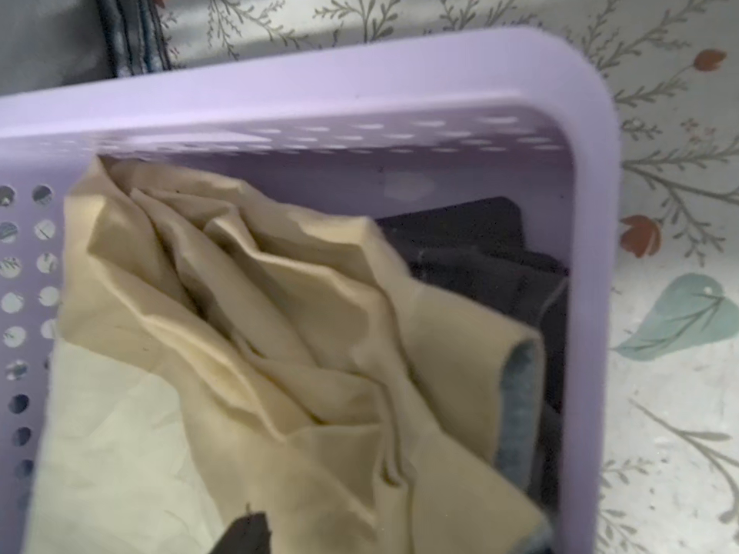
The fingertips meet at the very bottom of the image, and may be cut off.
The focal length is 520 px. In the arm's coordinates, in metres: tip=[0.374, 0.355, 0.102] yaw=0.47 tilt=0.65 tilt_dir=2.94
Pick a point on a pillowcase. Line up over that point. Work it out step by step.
Pillowcase: at (294, 356)
Spot straight below the gripper: (533, 396)
Error right in the image ≈ -0.043 m
Error up in the image ≈ 0.022 m
Image right, in the arm's axes = (cos(yaw), sin(yaw)) = (cos(0.47), sin(0.47)) = (0.892, 0.453)
Image up, in the arm's axes = (-sin(yaw), cos(yaw)) = (-0.453, 0.892)
Move = error right × image right + error up × image up = -0.043 × (0.892, 0.453) + 0.022 × (-0.453, 0.892) = (-0.048, 0.000) m
New position = tip + move = (0.374, 0.355) + (-0.048, 0.000) = (0.326, 0.355) m
Distance to move = √((-0.048)² + 0.000²) = 0.048 m
Lined up before moving (within 0.02 m)? 0.048 ≥ 0.02, so no
